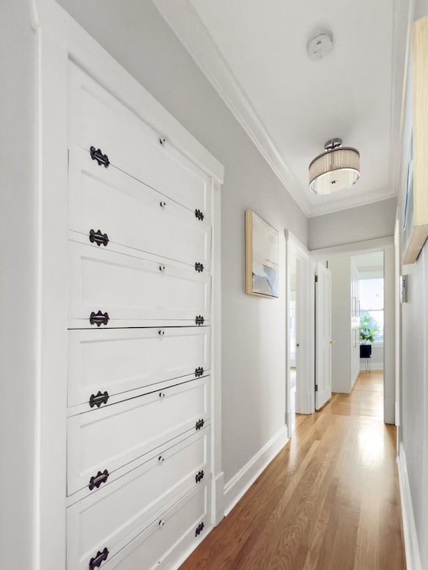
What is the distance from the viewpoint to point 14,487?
0.86m

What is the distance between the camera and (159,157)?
1.49m

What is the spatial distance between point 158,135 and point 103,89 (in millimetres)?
330

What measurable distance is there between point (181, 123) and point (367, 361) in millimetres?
8279

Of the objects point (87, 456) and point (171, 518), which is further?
point (171, 518)

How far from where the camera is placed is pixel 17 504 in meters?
0.87

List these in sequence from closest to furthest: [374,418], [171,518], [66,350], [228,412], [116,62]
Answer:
[66,350] → [116,62] → [171,518] → [228,412] → [374,418]

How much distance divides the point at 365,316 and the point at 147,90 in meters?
8.66

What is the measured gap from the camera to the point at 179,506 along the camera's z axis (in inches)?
61.7

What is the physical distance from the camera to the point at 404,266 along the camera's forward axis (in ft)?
7.17

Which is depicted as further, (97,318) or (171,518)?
(171,518)

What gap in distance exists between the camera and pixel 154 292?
1440 millimetres

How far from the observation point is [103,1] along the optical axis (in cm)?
122

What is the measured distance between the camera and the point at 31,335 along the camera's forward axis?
919 mm

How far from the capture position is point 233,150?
7.49ft

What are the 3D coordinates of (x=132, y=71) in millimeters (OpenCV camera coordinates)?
(-340, -885, 1366)

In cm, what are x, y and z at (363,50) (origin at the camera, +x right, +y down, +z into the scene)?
(84, -132, 191)

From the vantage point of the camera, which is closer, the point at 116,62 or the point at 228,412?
the point at 116,62

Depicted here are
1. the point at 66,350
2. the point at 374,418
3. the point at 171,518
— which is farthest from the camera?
the point at 374,418

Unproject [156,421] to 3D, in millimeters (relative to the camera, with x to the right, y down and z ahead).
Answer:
(-256, 608, 1444)

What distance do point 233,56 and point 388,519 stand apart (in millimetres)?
2851

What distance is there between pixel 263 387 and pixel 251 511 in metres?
0.90

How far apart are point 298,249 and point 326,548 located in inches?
109
